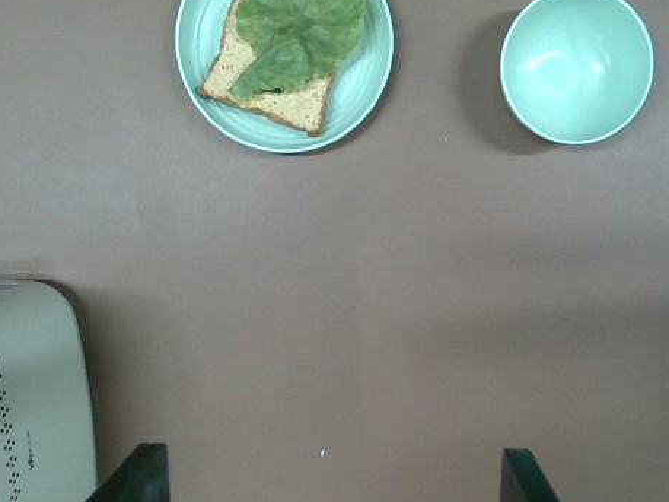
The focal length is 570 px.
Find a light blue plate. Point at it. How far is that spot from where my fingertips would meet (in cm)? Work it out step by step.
Where the fingertips would meet: pixel (336, 480), depth ≈ 16.4 cm
Light blue plate: pixel (362, 78), depth ≈ 53.3 cm
Forward = object depth - fingertip depth = 53.3 - 16.4 = 36.9 cm
Right of the fingertips ≈ 0.1 cm
Down from the fingertips ≈ -24.0 cm
Distance = √(forward² + right² + down²) = √(36.9² + 0.1² + (-24.0)²) = 44.0 cm
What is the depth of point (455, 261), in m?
0.56
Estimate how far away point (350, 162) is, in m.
0.55
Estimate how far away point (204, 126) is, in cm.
54.5
